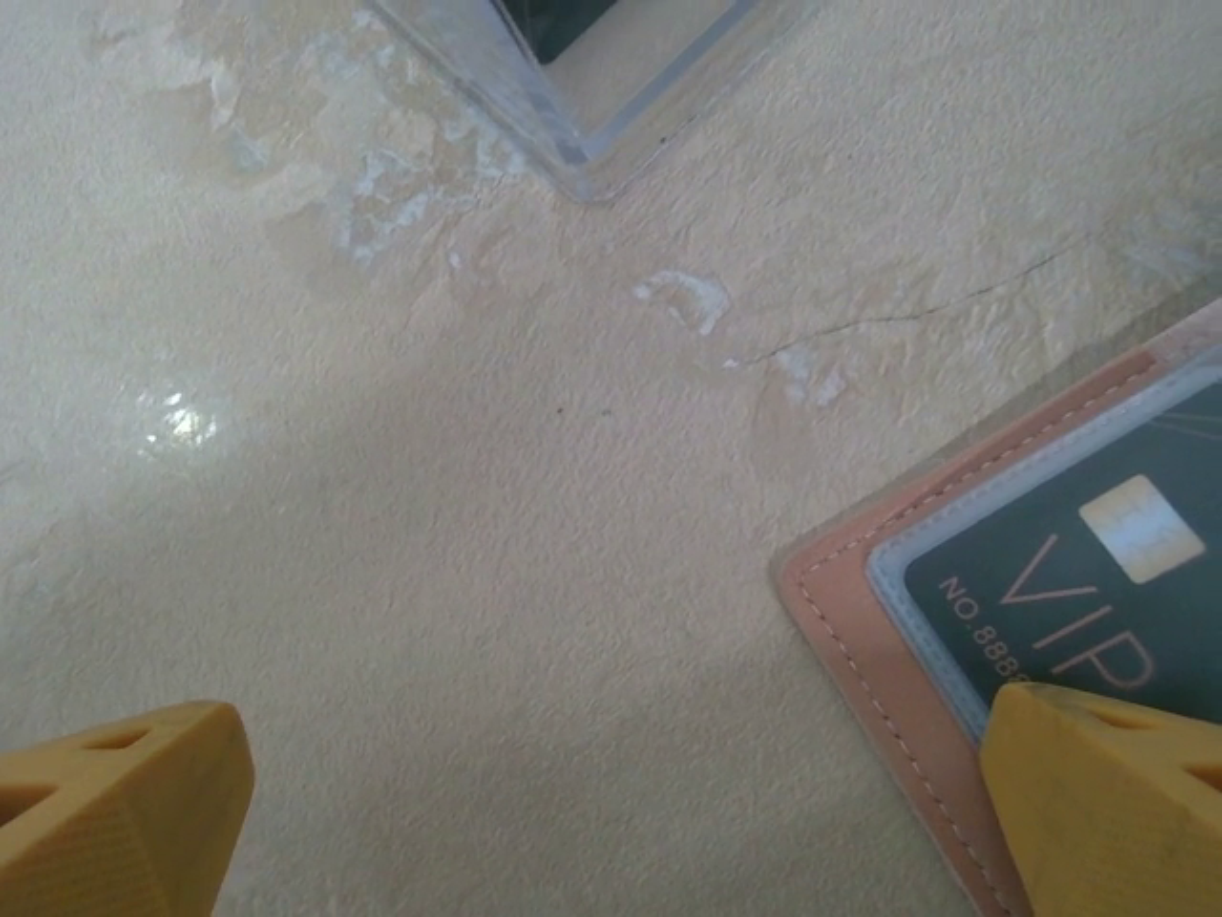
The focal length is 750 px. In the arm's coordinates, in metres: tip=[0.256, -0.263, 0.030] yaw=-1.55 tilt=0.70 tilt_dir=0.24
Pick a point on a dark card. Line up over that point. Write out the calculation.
Dark card: pixel (1083, 583)
Going straight down, the gripper lands at: (628, 711)
Gap right in the image: about 0.060 m
Gap up in the image: about 0.017 m
Image right, in the arm's axes = (cos(yaw), sin(yaw)) = (cos(-1.55), sin(-1.55)) = (0.021, -1.000)
Image up, in the arm's axes = (-sin(yaw), cos(yaw)) = (1.000, 0.021)
Move = gap right * image right + gap up * image up = 0.060 * (0.021, -1.000) + 0.017 * (1.000, 0.021) = (0.018, -0.060) m
New position = tip + move = (0.256, -0.263) + (0.018, -0.060) = (0.274, -0.323) m
Distance to move = sqrt(0.018^2 + (-0.060)^2) = 0.063 m
Lined up before moving (within 0.02 m)? 0.063 >= 0.02, so no
